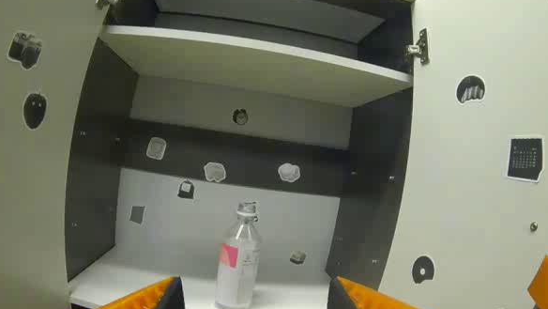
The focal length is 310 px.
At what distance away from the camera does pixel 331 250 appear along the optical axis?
0.61 m

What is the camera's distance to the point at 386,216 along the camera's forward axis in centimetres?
43.1

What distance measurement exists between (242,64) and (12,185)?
373 mm

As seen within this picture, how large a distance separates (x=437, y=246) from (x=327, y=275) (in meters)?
0.38

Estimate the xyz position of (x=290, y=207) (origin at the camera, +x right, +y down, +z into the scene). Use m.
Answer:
(0.035, 0.124, 0.614)

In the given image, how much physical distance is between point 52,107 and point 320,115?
1.659 ft

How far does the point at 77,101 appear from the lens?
30.0 centimetres

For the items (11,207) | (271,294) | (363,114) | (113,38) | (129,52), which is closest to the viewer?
(11,207)

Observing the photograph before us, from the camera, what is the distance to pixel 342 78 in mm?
452

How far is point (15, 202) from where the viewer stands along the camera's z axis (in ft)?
0.64

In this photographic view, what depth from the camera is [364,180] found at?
53.3cm

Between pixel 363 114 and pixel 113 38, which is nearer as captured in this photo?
pixel 113 38

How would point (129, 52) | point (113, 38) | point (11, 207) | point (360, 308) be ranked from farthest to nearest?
point (129, 52), point (113, 38), point (11, 207), point (360, 308)

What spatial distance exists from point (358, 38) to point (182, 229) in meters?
0.60

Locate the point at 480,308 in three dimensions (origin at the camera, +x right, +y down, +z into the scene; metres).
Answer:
(0.190, 0.158, 0.189)

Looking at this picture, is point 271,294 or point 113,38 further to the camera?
point 271,294

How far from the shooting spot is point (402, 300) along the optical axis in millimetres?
310

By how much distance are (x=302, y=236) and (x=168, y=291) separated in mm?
516

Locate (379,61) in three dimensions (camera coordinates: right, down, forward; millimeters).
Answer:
(202, -198, 520)

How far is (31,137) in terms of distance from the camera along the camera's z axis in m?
0.21

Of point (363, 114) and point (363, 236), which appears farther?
point (363, 114)

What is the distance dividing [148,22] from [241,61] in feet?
0.84

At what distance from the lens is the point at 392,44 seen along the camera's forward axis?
1.547 feet
